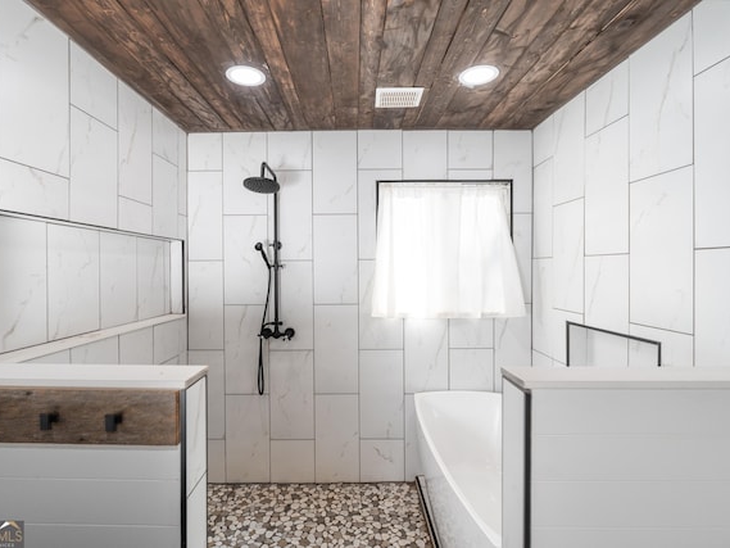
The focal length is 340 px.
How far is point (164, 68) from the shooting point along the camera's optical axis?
1.52m

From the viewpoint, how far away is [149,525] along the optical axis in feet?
2.63

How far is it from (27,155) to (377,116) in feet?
5.39

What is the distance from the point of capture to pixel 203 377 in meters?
0.91

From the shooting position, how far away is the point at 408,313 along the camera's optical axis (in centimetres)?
222

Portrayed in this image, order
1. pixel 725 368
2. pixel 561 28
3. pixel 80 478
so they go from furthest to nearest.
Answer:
pixel 561 28 > pixel 725 368 > pixel 80 478

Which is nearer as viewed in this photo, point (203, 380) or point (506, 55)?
point (203, 380)

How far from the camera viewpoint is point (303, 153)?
2265mm

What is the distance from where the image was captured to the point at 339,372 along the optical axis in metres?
2.29

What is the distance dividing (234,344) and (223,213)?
89cm

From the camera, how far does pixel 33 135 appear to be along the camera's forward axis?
46.3 inches

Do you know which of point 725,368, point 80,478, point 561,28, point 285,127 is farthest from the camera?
point 285,127

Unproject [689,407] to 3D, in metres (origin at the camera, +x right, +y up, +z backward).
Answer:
(0.76, -0.31, -0.82)

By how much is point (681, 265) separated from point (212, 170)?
2.48 meters

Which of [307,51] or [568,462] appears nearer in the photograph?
[568,462]

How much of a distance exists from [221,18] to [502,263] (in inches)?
77.4

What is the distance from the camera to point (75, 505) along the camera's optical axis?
0.81m

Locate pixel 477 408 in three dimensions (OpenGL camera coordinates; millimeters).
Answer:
(742, -890, -2284)

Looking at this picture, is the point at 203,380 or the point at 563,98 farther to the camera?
the point at 563,98

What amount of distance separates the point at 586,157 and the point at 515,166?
22.0 inches

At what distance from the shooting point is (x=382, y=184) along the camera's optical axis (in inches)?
90.5

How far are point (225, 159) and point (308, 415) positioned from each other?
1807mm

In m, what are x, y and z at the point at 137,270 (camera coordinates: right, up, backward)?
(-1.30, 0.02, -1.90)
